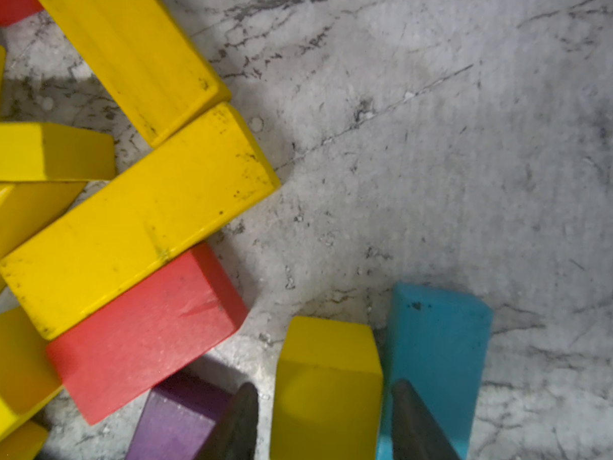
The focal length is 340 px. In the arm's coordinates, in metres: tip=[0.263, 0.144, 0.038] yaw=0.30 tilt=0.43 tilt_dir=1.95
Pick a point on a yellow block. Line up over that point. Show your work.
Yellow block: at (325, 353)
Where the gripper would land: (327, 404)
Offset right in the image ≈ -0.001 m
Offset up in the image ≈ 0.012 m
Image right, in the arm's axes = (cos(yaw), sin(yaw)) = (cos(0.30), sin(0.30)) = (0.955, 0.296)
Image up, in the arm's axes = (-sin(yaw), cos(yaw)) = (-0.296, 0.955)
Move = offset right * image right + offset up * image up = -0.001 * (0.955, 0.296) + 0.012 * (-0.296, 0.955) = (-0.005, 0.011) m
Goal = tip + move = (0.263, 0.144) + (-0.005, 0.011) = (0.258, 0.155) m
Distance to move = sqrt((-0.005)^2 + 0.011^2) = 0.012 m
Already lined up (within 0.02 m)? 0.012 < 0.02, so yes
